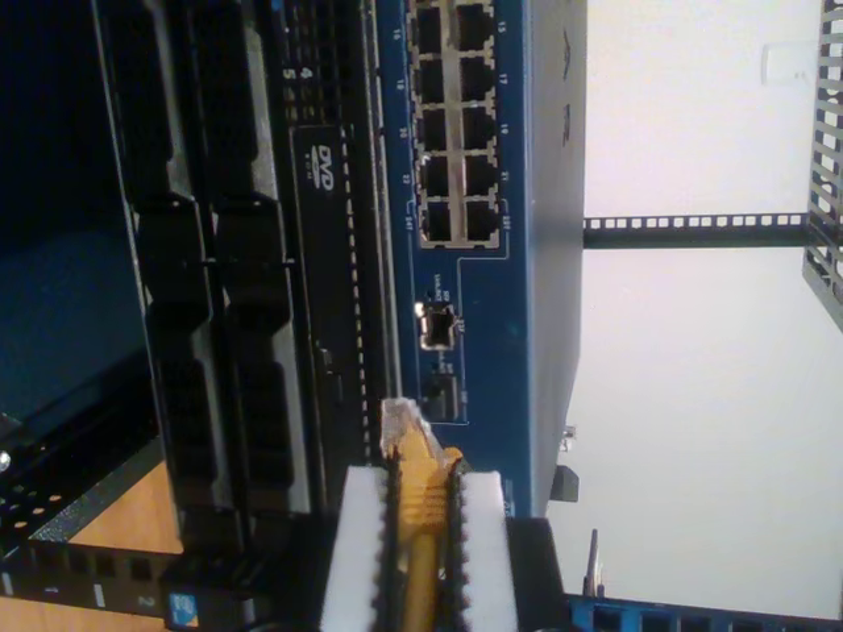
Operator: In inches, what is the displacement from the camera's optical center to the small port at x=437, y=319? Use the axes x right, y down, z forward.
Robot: (0.1, 0.1, 10.3)
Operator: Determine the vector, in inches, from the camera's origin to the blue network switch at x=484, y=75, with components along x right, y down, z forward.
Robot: (0.6, -2.7, 9.3)
